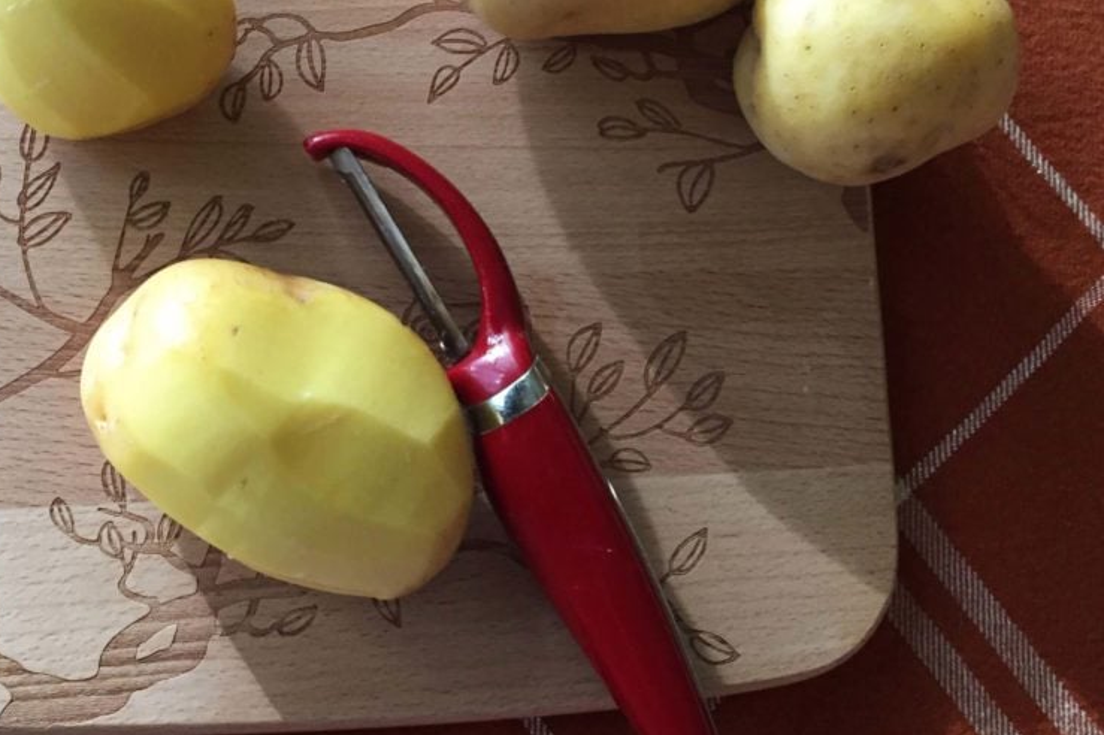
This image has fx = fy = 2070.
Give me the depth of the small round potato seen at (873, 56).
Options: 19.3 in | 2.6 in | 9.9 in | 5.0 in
19.3 in
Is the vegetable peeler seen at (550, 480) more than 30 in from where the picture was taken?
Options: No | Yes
No
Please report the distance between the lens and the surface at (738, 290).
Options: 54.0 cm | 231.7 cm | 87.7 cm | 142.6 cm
54.0 cm
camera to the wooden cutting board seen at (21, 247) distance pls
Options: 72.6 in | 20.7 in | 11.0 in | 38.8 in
20.7 in
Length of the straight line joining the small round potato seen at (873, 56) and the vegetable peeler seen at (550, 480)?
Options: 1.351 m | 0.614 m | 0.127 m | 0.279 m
0.127 m
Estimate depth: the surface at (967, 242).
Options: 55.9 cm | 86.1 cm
55.9 cm
